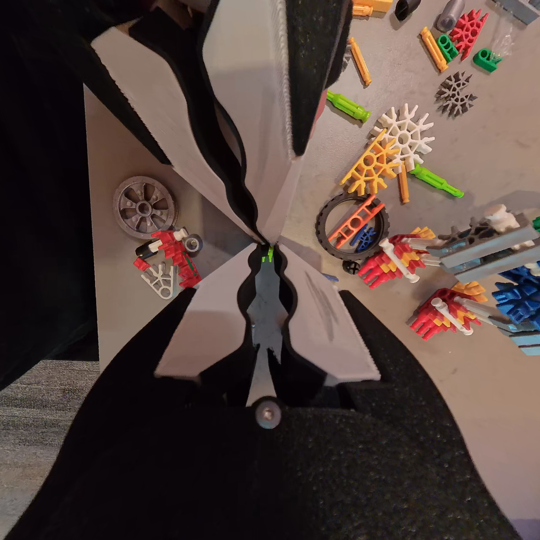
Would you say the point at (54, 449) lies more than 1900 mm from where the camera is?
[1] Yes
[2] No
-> 2
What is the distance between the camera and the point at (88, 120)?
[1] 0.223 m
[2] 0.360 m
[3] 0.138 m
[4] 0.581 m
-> 3
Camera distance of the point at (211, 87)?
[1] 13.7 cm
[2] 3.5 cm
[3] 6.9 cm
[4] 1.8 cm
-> 3
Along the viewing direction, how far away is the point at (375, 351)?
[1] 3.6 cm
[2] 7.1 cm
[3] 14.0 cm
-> 2
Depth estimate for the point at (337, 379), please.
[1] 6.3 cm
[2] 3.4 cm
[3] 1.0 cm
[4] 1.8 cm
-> 1
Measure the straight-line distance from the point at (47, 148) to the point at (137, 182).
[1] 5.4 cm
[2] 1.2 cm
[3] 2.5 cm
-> 1
